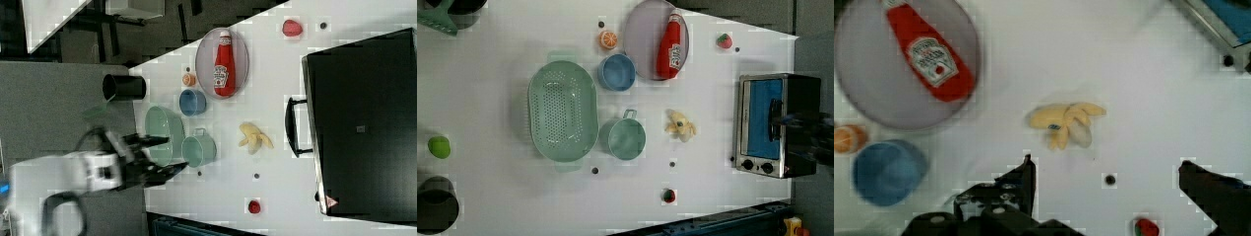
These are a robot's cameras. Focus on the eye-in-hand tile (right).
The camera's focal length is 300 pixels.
Operator: Taking depth into account, what's the distance between the spot at (1222, 218) and the spot at (1176, 193)? No need to be exact. Write numbers in words.
Robot: forty-one centimetres
Operator: So how far away from us is the spot at (1210, 188) in this picture? No need to be exact. Write numbers in words.
Robot: fourteen centimetres
Operator: What's the camera's distance to the spot at (1176, 193)? No need to be exact. Write numbers in words.
Robot: fifty-one centimetres
